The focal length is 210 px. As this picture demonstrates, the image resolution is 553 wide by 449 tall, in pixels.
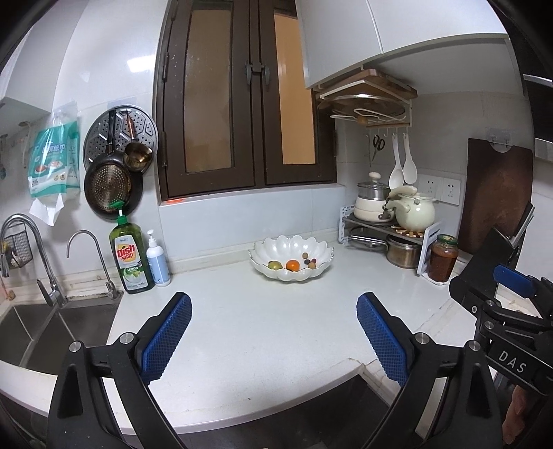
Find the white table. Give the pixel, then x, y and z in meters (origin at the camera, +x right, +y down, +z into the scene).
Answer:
(277,328), at (0.006, 0.217, 0.459)

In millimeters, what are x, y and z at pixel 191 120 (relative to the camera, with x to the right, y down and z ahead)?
(-307, -428, 668)

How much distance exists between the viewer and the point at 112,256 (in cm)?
60.4

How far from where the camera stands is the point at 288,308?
1.725 ft

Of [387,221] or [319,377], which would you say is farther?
[387,221]

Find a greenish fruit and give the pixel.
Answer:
(274, 265)

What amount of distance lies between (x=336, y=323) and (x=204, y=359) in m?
0.307

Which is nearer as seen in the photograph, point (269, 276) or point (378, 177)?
point (269, 276)

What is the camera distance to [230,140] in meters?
0.750

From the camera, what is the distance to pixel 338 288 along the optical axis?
59.5cm

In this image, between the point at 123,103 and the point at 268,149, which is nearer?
the point at 123,103

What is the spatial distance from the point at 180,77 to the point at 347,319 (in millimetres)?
965

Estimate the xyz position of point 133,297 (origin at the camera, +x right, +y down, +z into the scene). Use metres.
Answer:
(-0.455, 0.202, 0.559)

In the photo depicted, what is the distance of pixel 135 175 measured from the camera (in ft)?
1.824

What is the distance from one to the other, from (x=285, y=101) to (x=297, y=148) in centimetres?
22.2

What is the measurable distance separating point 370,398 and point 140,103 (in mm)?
1012

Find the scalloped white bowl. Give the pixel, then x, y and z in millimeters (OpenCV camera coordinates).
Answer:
(292, 247), at (71, 49, 826)

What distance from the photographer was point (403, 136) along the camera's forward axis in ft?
2.010

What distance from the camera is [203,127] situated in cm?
69.6

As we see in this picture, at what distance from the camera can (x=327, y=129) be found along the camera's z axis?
0.875 metres
